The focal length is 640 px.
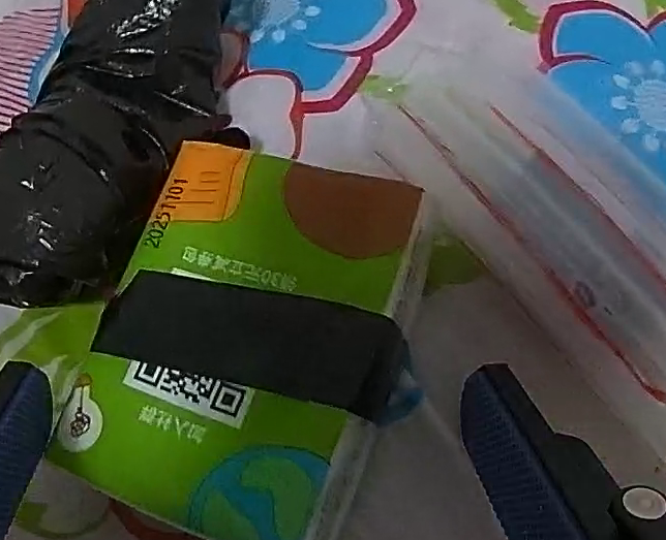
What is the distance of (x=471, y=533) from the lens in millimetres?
115

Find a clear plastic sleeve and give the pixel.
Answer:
(591,244)

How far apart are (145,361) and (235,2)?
4.79 inches

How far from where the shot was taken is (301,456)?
100mm

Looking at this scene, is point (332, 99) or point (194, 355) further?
point (332, 99)

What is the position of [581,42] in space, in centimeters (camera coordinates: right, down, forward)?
(7.1, -6.1, 16.1)

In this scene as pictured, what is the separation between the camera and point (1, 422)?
0.090 meters

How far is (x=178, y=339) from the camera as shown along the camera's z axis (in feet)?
0.357

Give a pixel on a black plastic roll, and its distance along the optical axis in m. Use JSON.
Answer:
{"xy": [116, 119], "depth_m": 0.129}

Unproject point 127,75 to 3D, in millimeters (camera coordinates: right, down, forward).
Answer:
(-48, -45, 139)

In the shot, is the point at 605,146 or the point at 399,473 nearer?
the point at 399,473

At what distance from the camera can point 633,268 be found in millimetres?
133

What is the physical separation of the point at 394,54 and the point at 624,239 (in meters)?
0.077

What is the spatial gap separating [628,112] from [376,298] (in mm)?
92

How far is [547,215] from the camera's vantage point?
0.141 m

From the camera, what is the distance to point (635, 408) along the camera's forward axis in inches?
4.77

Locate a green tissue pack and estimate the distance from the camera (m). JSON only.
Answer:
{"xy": [260, 326], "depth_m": 0.109}

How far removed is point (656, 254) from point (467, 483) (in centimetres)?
6.7

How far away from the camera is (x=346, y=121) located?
0.157m

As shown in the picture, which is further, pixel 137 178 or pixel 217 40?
pixel 217 40
